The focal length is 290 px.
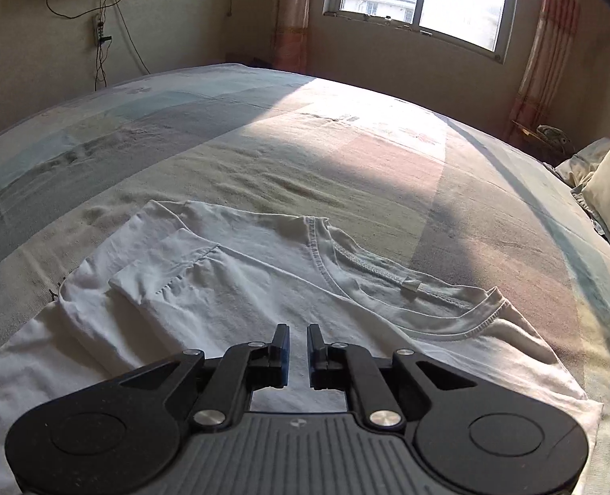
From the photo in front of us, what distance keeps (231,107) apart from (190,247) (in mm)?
484

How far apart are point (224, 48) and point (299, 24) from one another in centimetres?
65.4

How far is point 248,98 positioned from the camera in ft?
2.309

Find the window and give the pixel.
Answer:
(421, 12)

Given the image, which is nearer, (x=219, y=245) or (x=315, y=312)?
(x=315, y=312)

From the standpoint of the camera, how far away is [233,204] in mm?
320

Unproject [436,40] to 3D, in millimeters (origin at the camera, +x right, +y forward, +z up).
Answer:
(951, 1612, 1505)

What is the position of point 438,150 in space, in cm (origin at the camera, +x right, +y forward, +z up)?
(29.8, 59.6, 21.9)

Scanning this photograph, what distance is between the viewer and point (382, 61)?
1861 millimetres

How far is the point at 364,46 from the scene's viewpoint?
1.859m

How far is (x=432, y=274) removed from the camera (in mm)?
265

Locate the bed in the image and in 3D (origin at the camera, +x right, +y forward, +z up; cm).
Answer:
[348,148], at (7.5, 48.8, 17.0)

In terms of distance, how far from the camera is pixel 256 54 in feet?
6.954

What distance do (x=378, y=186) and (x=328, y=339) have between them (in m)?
0.258

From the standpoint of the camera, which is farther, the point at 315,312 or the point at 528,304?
the point at 528,304

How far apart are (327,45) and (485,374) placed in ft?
8.068

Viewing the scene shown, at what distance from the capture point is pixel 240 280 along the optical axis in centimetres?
22.9

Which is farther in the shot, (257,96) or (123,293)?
(257,96)

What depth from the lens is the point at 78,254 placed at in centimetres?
22.5
